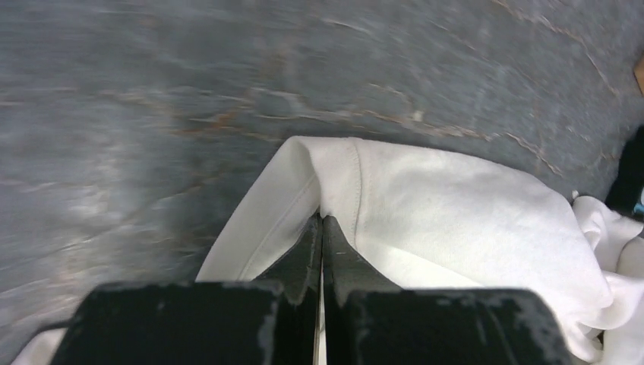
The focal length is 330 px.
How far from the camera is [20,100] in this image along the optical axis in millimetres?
101

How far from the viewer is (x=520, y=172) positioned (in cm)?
18.9

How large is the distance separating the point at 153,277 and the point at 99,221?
0.029 metres

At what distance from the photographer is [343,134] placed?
0.488ft

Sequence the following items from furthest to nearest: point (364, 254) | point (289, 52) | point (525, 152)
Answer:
point (525, 152) > point (364, 254) > point (289, 52)

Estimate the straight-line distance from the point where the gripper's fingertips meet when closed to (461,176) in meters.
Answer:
0.078

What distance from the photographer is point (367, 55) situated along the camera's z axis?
146mm

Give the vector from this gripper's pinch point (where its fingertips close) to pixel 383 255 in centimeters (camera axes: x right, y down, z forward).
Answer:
(2.9, 1.7, 1.2)

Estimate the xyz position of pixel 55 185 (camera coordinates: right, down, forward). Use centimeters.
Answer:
(-9.1, 0.1, 10.9)

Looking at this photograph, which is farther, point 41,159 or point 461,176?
point 461,176

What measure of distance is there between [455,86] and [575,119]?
109 millimetres

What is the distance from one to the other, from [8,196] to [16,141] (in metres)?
0.018

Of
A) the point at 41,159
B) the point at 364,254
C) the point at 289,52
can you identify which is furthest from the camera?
the point at 364,254

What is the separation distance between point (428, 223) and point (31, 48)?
0.164 m

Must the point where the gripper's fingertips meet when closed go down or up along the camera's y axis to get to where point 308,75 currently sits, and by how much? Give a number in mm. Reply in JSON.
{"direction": "up", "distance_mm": 64}

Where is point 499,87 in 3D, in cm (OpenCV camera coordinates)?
(9.6, -5.4, 18.2)

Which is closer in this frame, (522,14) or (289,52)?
(289,52)

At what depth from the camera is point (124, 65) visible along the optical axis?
0.110m

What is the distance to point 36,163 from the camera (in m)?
0.106

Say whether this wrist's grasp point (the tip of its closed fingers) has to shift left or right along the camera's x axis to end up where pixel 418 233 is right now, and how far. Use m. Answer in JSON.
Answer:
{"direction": "right", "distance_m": 0.047}

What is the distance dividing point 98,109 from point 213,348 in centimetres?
11.1

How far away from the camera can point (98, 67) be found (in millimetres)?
107

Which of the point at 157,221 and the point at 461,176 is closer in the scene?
the point at 157,221

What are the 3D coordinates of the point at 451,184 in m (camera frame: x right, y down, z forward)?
(0.063, 0.000, 0.166)

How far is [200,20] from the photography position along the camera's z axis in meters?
0.116

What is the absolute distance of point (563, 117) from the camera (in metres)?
0.211

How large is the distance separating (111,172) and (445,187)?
5.68 inches
